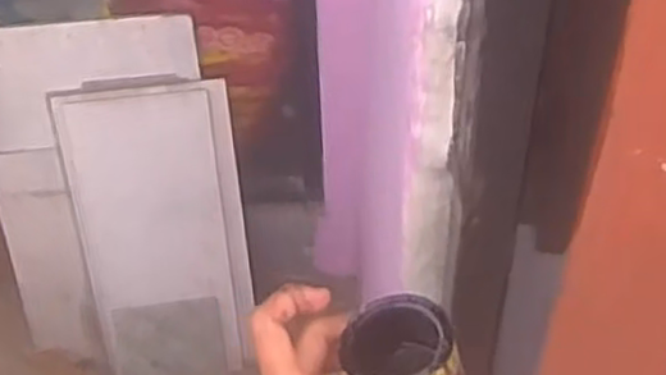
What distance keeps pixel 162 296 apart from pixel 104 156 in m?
0.286

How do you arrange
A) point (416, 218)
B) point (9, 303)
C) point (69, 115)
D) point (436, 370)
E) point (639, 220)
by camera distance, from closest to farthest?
point (436, 370), point (639, 220), point (416, 218), point (69, 115), point (9, 303)

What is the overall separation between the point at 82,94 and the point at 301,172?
1.509ft

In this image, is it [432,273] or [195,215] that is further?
[195,215]

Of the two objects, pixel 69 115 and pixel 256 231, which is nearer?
pixel 69 115

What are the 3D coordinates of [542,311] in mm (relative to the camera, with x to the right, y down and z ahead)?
(138, 82, 609)

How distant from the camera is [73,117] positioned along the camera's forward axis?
1.612 meters

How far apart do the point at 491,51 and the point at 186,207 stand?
1276mm

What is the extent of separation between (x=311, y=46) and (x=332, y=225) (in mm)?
437

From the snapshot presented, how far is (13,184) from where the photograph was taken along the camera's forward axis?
1.703m

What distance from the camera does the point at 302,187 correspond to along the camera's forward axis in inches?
73.38

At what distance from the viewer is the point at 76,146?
5.344 ft

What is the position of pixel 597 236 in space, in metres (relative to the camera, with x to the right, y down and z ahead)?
(0.159, 0.029, 0.558)

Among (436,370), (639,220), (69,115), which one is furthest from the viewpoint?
(69,115)

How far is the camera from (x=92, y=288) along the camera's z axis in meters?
1.775

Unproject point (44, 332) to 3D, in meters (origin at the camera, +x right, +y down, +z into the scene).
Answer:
(-0.574, 0.288, 1.839)

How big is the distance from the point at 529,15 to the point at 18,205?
57.43 inches

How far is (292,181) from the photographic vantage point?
1867 mm

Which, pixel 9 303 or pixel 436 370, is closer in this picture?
pixel 436 370

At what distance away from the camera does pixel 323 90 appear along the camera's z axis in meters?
1.589

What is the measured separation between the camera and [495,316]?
2.014 feet

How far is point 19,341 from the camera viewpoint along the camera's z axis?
1863 mm

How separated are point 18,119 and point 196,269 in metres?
0.416
